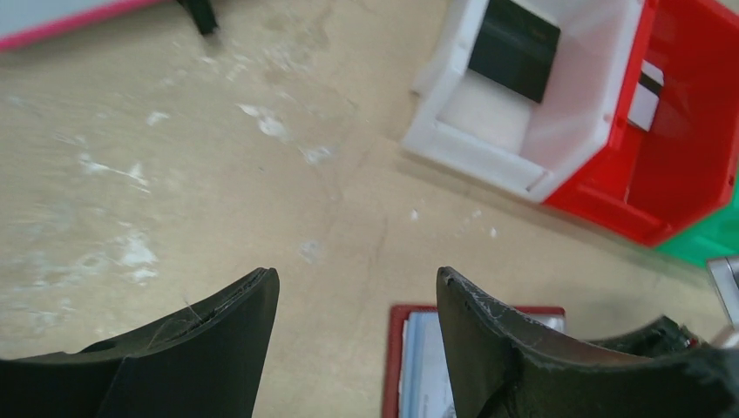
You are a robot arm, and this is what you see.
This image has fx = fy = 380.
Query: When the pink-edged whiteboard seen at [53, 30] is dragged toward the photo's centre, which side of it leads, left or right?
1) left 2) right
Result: 2
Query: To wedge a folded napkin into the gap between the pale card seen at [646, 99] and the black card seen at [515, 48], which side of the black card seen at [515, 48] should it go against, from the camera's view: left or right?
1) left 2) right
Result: 2
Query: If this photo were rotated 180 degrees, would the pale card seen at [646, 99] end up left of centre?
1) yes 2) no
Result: 1
